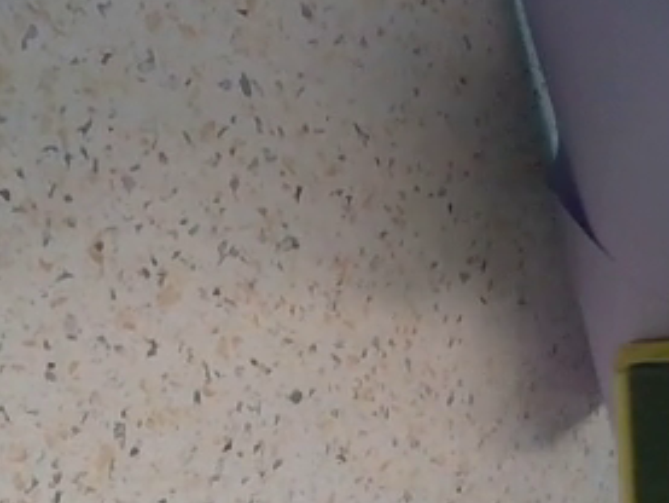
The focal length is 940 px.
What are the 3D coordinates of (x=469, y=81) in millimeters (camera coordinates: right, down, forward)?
(37, -48, 269)

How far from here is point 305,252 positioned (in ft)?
0.739

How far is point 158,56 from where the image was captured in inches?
7.43

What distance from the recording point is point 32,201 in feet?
0.557

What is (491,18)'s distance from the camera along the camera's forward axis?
275 millimetres

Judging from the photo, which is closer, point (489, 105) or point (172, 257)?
point (172, 257)

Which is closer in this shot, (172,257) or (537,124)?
(172,257)

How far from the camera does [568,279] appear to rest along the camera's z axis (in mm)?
318

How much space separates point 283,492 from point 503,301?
3.87 inches

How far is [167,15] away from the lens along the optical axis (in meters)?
0.190

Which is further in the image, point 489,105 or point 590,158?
point 489,105

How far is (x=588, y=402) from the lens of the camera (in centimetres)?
33.3

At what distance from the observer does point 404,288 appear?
0.836 ft

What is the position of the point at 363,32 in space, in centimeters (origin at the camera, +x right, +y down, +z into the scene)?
(0.7, -5.4, 23.5)

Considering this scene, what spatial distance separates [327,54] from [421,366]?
0.295ft

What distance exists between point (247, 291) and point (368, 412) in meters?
0.055

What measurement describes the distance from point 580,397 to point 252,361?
0.154 meters
